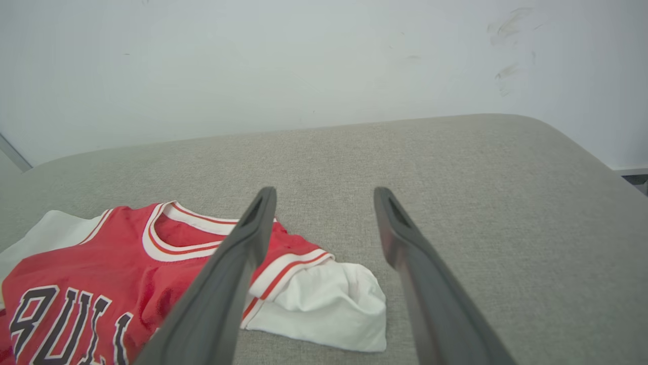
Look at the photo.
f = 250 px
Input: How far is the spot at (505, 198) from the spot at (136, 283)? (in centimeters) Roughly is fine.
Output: It's about 36 cm.
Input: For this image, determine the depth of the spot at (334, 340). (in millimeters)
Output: It's 176 mm away.
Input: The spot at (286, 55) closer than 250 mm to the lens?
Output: No
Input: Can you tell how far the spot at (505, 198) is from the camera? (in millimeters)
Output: It's 266 mm away.
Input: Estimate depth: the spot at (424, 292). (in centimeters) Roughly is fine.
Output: The depth is 7 cm.
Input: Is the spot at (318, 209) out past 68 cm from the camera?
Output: No
